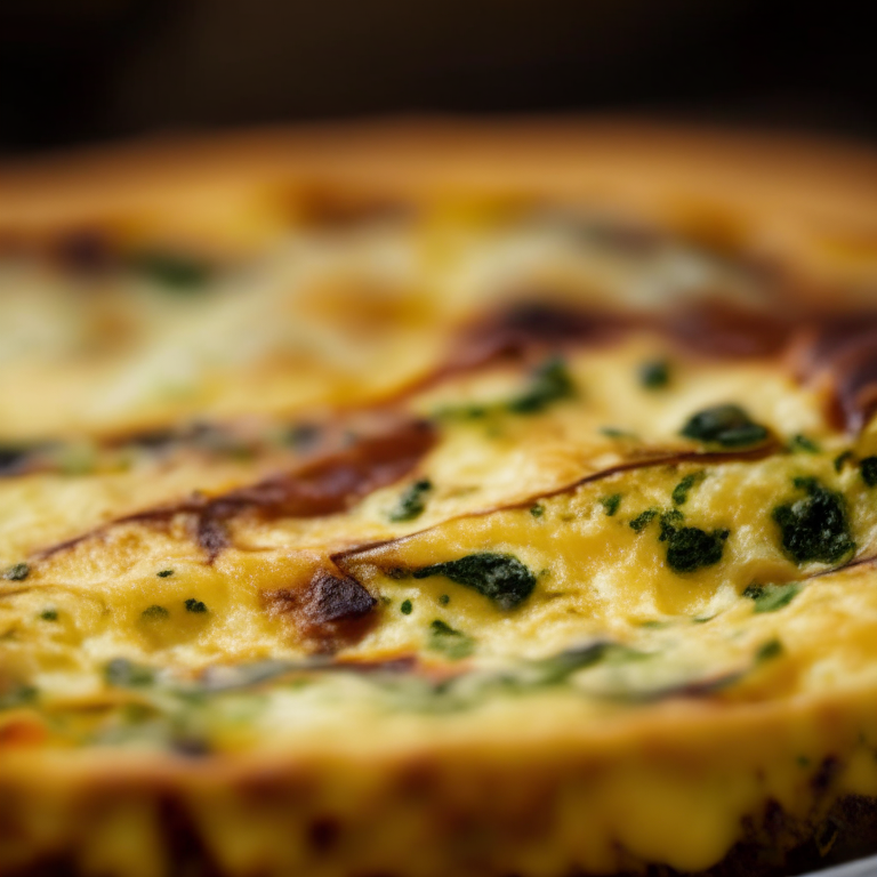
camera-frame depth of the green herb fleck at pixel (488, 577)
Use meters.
0.175 m
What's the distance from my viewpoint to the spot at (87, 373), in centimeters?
22.2 cm
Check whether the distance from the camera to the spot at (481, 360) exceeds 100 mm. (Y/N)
Y
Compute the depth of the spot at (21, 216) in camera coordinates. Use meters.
0.248 m
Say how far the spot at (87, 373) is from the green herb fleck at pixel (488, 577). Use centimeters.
7.2 cm
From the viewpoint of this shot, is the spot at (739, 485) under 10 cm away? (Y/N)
N
